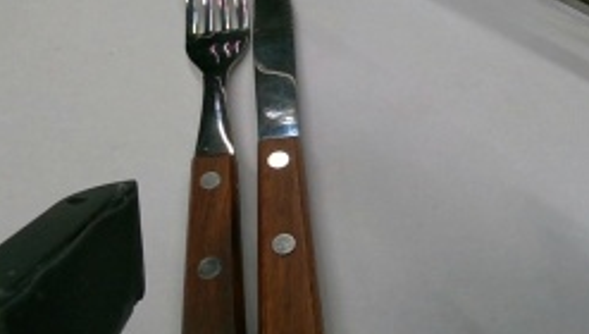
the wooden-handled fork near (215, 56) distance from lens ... 0.186 m
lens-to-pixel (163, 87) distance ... 0.183 m
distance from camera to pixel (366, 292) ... 0.131 m
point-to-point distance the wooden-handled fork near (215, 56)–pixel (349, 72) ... 0.048 m
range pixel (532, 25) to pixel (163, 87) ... 0.134 m
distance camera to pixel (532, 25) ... 0.183 m
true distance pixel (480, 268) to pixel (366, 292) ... 0.030 m
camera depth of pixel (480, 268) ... 0.130 m
